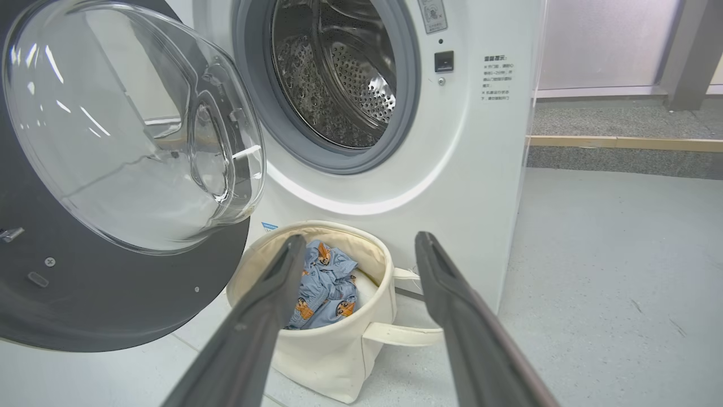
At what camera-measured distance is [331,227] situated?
0.61m

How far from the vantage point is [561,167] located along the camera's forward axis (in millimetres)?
945

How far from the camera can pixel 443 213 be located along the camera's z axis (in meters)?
0.45

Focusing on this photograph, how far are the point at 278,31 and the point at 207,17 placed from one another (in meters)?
0.12

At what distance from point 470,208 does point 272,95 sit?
43.1 centimetres

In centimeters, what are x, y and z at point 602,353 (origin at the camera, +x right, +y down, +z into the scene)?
(43.4, 26.9, 47.2)

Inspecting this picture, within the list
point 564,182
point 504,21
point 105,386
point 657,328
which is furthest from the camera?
point 564,182

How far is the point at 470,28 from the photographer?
0.29 m

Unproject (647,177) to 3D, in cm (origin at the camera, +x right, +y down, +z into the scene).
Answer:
(90.6, -7.8, 83.2)

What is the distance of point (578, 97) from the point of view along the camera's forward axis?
104.5 centimetres

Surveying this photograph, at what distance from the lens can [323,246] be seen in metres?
0.57

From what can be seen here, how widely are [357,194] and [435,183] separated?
0.585 feet

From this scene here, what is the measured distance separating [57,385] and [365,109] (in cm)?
106.7

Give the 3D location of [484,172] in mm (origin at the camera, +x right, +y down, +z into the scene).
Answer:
(171, -40, 377)

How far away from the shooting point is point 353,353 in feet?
1.34

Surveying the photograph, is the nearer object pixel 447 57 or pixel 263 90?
pixel 447 57

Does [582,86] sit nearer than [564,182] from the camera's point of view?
No

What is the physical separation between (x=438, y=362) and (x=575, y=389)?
223 mm

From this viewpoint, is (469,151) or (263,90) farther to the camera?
(263,90)

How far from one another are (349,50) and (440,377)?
31.74 inches

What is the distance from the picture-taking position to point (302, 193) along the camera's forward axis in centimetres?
62.0

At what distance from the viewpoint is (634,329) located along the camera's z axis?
49.1 centimetres

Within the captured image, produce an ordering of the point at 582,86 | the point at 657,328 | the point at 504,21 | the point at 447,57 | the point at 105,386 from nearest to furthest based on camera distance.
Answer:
1. the point at 504,21
2. the point at 447,57
3. the point at 657,328
4. the point at 105,386
5. the point at 582,86
